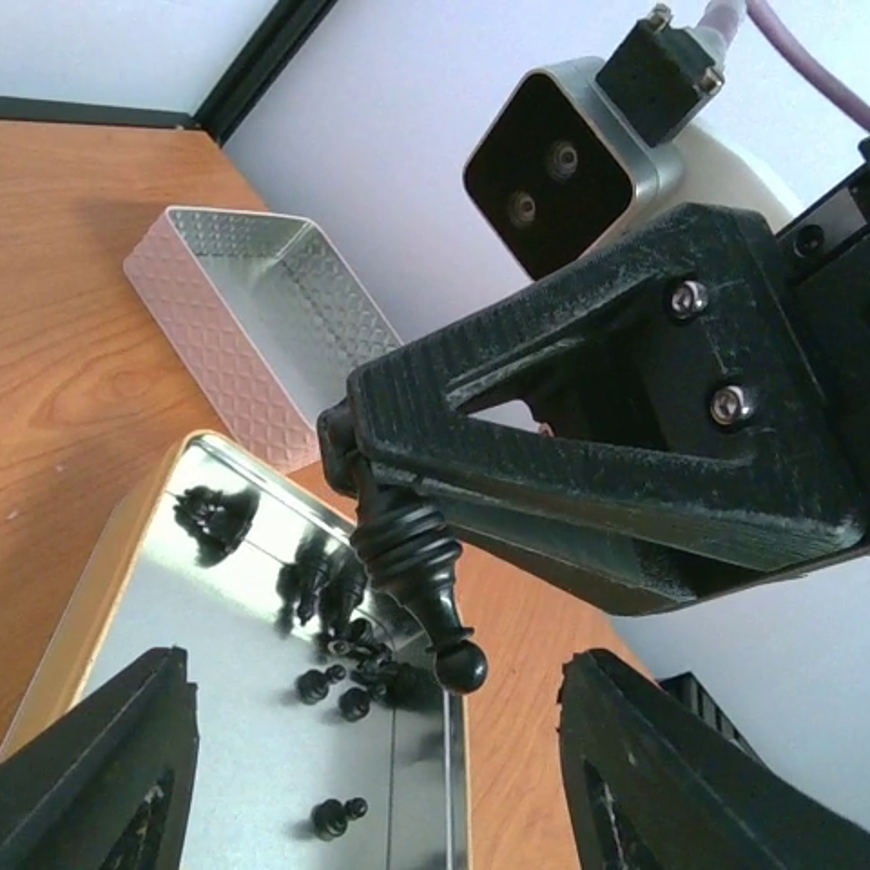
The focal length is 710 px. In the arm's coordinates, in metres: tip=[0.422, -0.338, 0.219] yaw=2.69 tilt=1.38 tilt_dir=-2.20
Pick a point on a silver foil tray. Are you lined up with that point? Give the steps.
Silver foil tray: at (276, 756)
Spot straight below the gripper: below the image
Offset right in the image ≈ 0.119 m
Offset up in the image ≈ 0.105 m
Image right, in the arm's axes = (cos(yaw), sin(yaw)) = (cos(2.69), sin(2.69)) = (-0.900, 0.436)
Image up, in the arm's axes = (-sin(yaw), cos(yaw)) = (-0.436, -0.900)
Move = offset right · image right + offset up · image up = 0.119 · (-0.900, 0.436) + 0.105 · (-0.436, -0.900) = (-0.153, -0.043) m
New position = tip + move = (0.422, -0.338) + (-0.153, -0.043) = (0.269, -0.381) m
Distance to move = √((-0.153)² + (-0.043)²) = 0.159 m
Lined up (within 0.02 m)? 0.159 ≥ 0.02, so no
